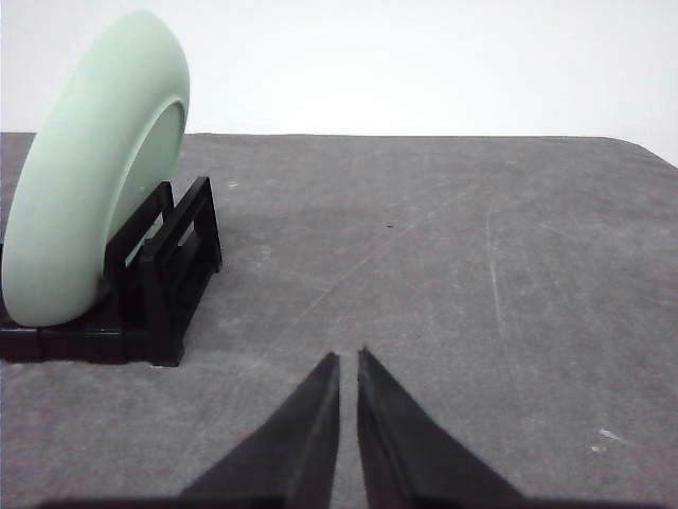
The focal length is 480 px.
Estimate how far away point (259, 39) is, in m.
0.641
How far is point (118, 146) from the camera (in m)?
0.229
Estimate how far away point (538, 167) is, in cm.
60.0
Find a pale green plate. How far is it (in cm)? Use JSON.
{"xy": [107, 143], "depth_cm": 22.2}
